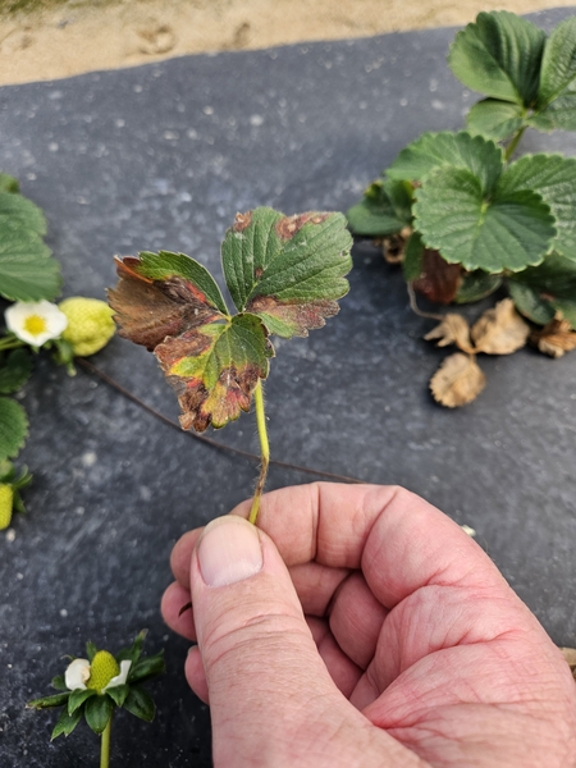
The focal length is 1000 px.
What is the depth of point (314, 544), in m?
0.352
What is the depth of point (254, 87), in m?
0.522
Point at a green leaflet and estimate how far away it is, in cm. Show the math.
Pixel: (481, 223)
Endpoints: (416, 201), (549, 245)
Size in pixels = sqrt((549 - 416)**2 + (245 - 201)**2) = 140 px
True size ~ 5.3 cm
Distance from the camera = focal length * true size / size in pixels = 1000 * 5.3 / 140 = 37.9 cm
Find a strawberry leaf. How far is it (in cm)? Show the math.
Pixel: (287, 268)
Endpoints: (223, 243), (347, 289)
Size in pixels = sqrt((347 - 223)**2 + (289 - 243)**2) = 132 px
True size ~ 4.0 cm
Distance from the camera = focal length * true size / size in pixels = 1000 * 4.0 / 132 = 30.3 cm
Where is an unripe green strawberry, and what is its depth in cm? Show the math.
Pixel: (87, 324)
Endpoints: (78, 296), (95, 352)
Size in pixels = sqrt((95 - 78)**2 + (352 - 296)**2) = 59 px
True size ~ 2.4 cm
Distance from the camera = focal length * true size / size in pixels = 1000 * 2.4 / 59 = 40.7 cm
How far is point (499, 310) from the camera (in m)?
0.437
